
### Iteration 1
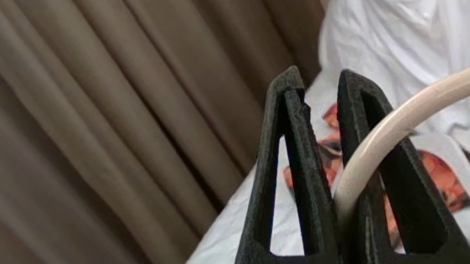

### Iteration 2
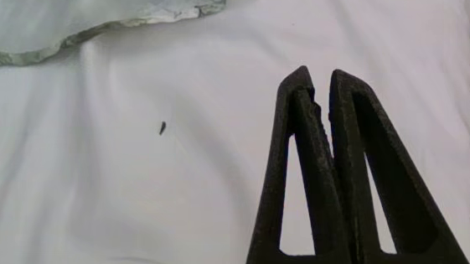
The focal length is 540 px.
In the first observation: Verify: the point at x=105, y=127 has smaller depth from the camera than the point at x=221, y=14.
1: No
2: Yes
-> 2
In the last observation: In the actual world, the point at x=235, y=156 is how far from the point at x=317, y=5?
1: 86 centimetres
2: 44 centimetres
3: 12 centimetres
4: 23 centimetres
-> 3
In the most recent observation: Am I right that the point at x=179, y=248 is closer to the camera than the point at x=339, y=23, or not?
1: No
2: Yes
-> 2
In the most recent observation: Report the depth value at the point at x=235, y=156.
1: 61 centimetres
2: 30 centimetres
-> 2
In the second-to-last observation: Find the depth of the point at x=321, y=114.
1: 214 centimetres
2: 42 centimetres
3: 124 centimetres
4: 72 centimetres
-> 3
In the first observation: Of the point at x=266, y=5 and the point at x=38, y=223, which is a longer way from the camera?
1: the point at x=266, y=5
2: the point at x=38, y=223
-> 1
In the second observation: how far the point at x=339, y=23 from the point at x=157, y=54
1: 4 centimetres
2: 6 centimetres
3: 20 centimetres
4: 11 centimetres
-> 4
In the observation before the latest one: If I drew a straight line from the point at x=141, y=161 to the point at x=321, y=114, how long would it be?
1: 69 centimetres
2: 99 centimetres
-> 1
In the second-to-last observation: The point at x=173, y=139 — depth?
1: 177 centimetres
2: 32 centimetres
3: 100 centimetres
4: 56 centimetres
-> 1
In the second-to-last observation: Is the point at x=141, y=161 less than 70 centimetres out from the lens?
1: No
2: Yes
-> 1
